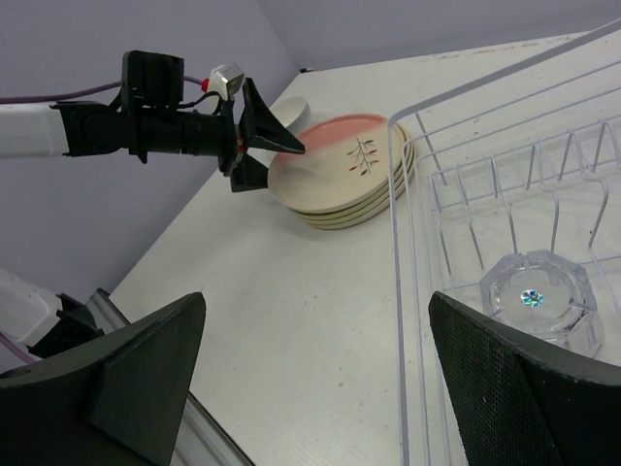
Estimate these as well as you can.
**Question:** Which side of the image centre is crowded by the dish rack located at (x=518, y=174), left or right?
[A] right
[B] left
**Answer:** A

**Question:** Which side of centre, right or left, is the only one the part of the dish rack located at (x=518, y=174) is present in?
[A] right
[B] left
**Answer:** A

